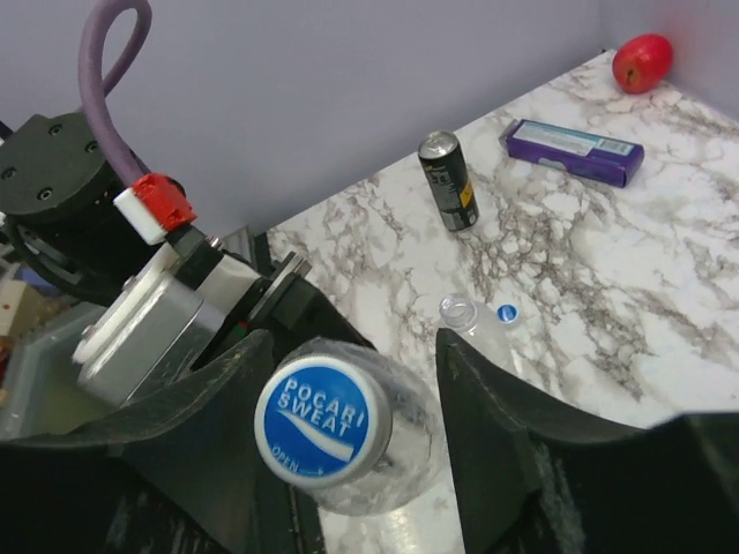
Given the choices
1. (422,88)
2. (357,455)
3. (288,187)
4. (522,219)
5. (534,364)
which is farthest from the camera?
(288,187)

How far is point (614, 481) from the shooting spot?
4.6cm

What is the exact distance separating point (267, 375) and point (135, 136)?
725mm

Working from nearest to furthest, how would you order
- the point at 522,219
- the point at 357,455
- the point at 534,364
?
1. the point at 357,455
2. the point at 534,364
3. the point at 522,219

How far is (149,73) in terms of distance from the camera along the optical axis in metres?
0.658

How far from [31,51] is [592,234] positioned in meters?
0.776

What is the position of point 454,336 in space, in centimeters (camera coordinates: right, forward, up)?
(2.4, 13.4, -1.7)

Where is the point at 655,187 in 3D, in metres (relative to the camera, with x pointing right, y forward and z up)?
(0.380, 0.603, 0.123)

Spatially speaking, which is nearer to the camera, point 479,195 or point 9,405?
point 479,195

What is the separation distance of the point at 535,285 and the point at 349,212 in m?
0.358

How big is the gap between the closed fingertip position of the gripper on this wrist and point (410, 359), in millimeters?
460

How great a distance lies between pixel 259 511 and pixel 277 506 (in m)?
0.026

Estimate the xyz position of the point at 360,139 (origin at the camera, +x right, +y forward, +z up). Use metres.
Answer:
(-0.022, 0.829, 0.257)

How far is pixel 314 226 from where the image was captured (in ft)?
2.704

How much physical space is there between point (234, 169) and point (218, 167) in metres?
0.027

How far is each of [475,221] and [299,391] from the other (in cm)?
60.9

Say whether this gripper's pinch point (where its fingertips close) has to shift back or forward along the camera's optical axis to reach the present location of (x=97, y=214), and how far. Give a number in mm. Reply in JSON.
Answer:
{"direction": "forward", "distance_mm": 35}

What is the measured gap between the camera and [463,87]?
0.811m

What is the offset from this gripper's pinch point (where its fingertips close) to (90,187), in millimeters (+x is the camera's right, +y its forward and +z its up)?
(-106, 29, 56)

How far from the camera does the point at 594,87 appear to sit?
0.754 meters

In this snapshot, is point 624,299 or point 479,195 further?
point 479,195

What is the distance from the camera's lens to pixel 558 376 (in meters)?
0.515

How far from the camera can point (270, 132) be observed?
774mm

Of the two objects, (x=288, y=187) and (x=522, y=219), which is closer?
(x=522, y=219)

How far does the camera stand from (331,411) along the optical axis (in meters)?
0.101

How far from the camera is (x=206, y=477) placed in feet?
0.284

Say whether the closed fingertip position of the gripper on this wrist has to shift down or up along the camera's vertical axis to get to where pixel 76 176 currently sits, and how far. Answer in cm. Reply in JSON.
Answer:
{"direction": "up", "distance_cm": 6.1}
